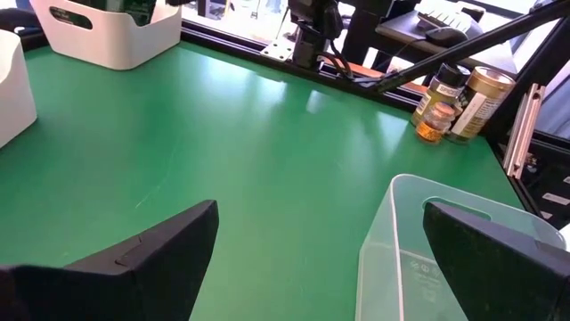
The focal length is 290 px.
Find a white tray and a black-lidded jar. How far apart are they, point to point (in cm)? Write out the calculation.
White tray: pixel (119, 44), depth ≈ 39.1 cm
Black-lidded jar: pixel (448, 81), depth ≈ 43.1 cm
Gap in the image plane ≈ 47.3 cm
Depth gap = 43.1 - 39.1 = 4.0 cm
Distance = √(gap in the image plane² + depth gap²) = √(47.3² + 4.0²) = 47.5 cm
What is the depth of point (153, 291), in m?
0.066
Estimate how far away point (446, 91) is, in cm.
43.6
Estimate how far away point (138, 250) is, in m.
0.067
